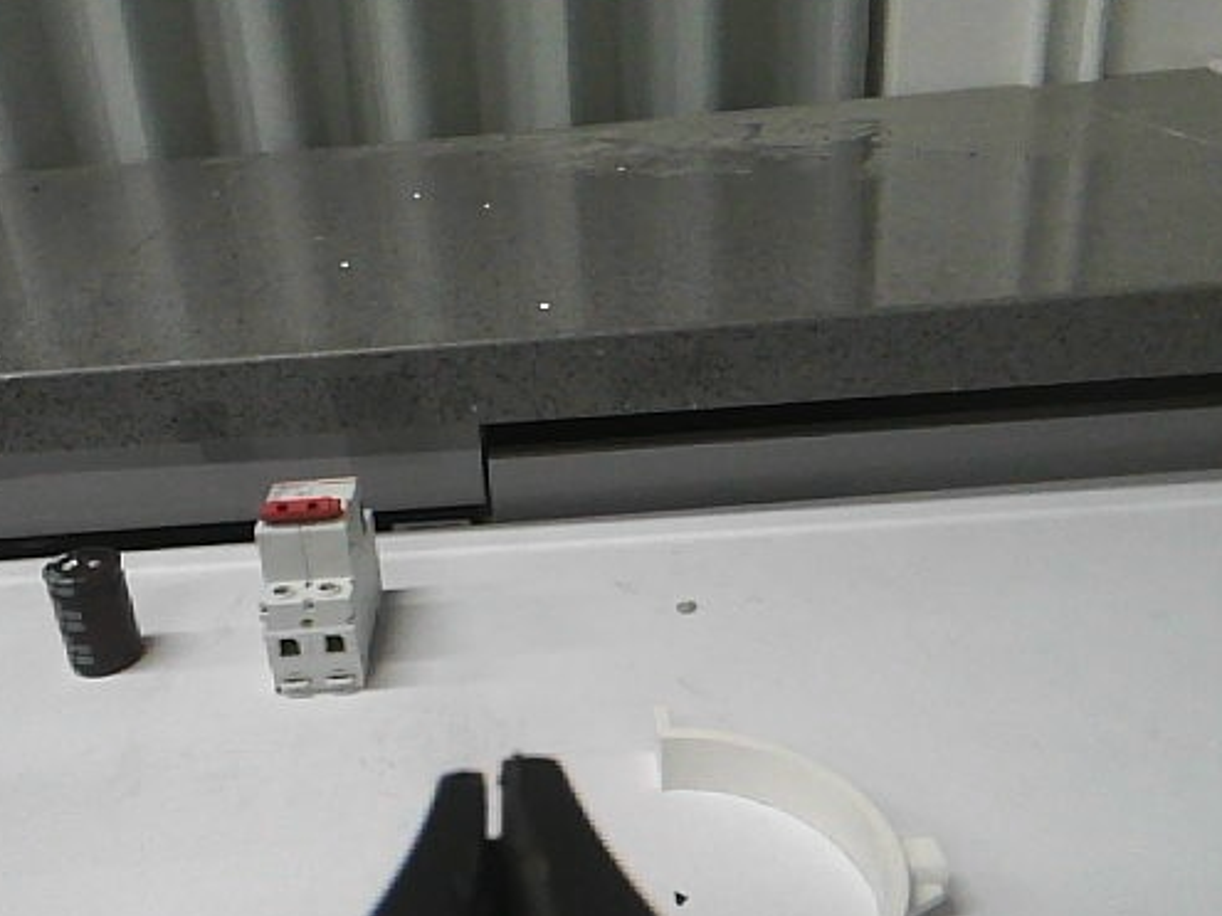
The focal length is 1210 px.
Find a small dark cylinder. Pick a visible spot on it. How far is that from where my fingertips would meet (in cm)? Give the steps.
Where the fingertips would meet: pixel (519, 860), depth ≈ 11.7 cm
Small dark cylinder: pixel (87, 586), depth ≈ 48.1 cm
Ahead = object depth − fingertip depth = 48.1 − 11.7 = 36.4 cm
Right of the fingertips ≈ -16.1 cm
Down from the fingertips ≈ -0.9 cm
Straight-line distance = √(ahead² + right² + down²) = √(36.4² + (-16.1)² + (-0.9)²) = 39.8 cm
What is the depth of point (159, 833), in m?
0.407
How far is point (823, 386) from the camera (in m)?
0.539
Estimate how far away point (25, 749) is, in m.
0.459
